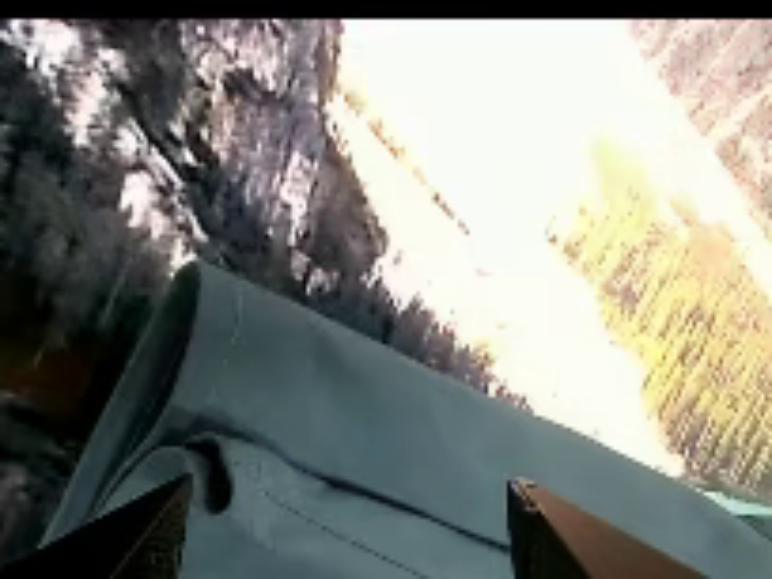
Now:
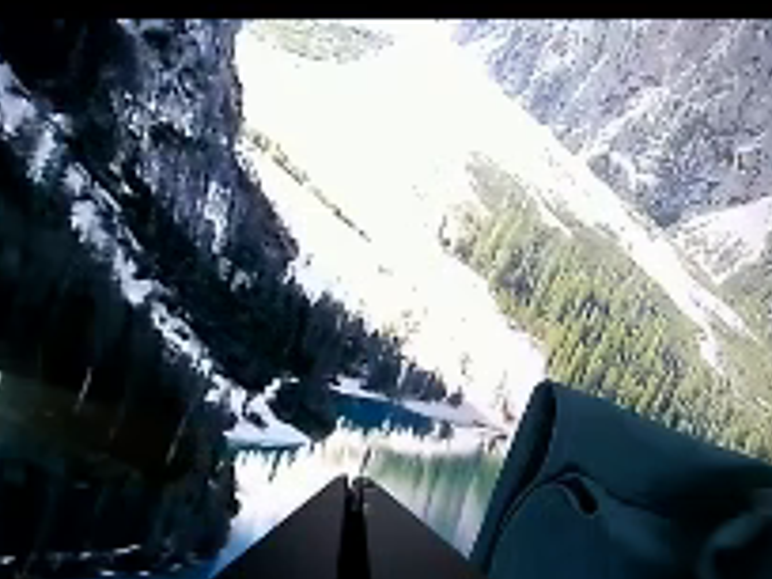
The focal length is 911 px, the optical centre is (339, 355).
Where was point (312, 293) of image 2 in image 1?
[399, 299]
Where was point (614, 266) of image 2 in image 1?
[725, 274]
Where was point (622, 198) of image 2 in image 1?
[744, 192]
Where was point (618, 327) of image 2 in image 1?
[719, 343]
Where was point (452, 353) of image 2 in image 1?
[545, 374]
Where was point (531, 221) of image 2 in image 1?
[648, 216]
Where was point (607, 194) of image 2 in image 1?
[730, 187]
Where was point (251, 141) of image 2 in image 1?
[344, 100]
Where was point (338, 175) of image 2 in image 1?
[441, 149]
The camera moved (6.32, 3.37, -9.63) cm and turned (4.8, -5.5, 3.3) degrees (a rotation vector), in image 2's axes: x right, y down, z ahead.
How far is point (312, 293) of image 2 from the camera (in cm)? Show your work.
Same point in image 1: (399, 299)
Lens distortion: small
Without the rotation = (399, 299) rotated by (-4.8, 5.5, -3.3) degrees = (486, 369)
Parallax in x = 486 − 312 = 174 px
Pixels from centre = 486 − 339 = 147 px
Depth = (focal length × move right − pixels from centre × move ahead) ÷ parallax = (911 × 6.32 − 147 × (-9.63)) ÷ 174 = (5757.52 − (-1415.61)) ÷ 174 = 7173.13 ÷ 174 = 41.2 cm
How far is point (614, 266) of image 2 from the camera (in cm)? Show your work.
Same point in image 1: (725, 274)
Lens distortion: small
Without the rotation = (725, 274) rotated by (-4.8, 5.5, -3.3) degrees = (827, 323)
Parallax in x = 827 − 614 = 213 px
Pixels from centre = 827 − 339 = 488 px
Depth = (focal length × move right − pixels from centre × move ahead) ÷ parallax = (911 × 6.32 − 488 × (-9.63)) ÷ 213 = (5757.52 − (-4699.44)) ÷ 213 = 10456.96 ÷ 213 = 49.1 cm
